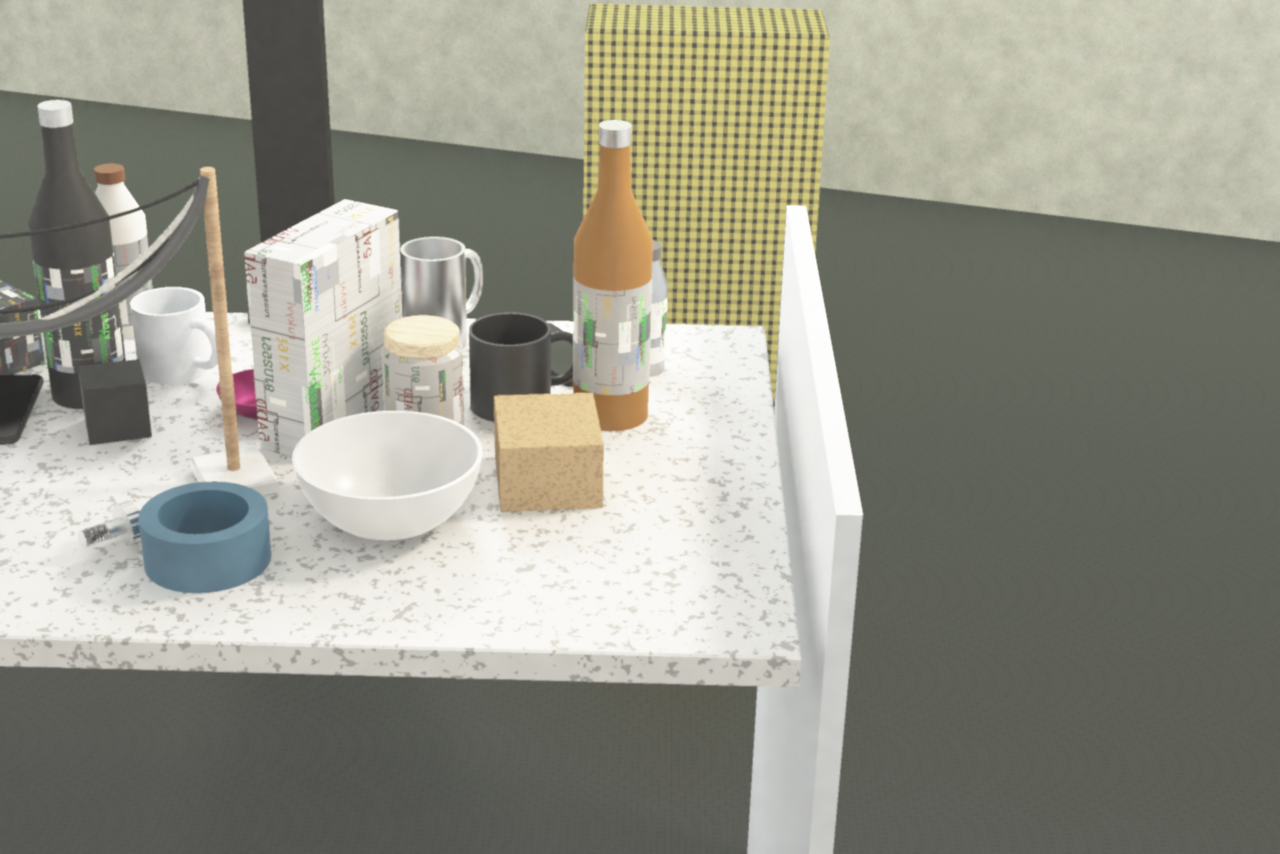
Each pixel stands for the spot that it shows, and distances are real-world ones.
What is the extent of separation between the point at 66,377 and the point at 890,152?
3110 millimetres

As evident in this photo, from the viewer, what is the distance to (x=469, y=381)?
1919 millimetres

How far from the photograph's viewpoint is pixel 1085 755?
8.614 ft

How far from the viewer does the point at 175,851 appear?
2401 millimetres

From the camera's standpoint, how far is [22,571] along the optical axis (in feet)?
5.155

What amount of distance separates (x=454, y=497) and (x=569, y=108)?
3.351 m

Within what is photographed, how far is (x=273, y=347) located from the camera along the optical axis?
5.632 feet

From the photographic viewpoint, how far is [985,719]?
2697mm

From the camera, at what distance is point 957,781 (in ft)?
8.420

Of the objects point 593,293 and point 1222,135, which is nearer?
point 593,293

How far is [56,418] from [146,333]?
0.411ft

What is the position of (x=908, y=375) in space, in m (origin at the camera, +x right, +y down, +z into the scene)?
(0.541, -0.104, 3.734)

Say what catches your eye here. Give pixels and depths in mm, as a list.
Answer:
- cube (115, 401): 1764 mm

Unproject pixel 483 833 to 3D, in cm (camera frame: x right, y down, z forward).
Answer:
(-20.7, 53.7, 244.6)

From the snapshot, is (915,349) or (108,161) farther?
(108,161)

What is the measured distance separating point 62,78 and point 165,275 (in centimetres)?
141.4

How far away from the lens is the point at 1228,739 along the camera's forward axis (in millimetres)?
2667

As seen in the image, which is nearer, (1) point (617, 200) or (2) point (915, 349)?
(1) point (617, 200)
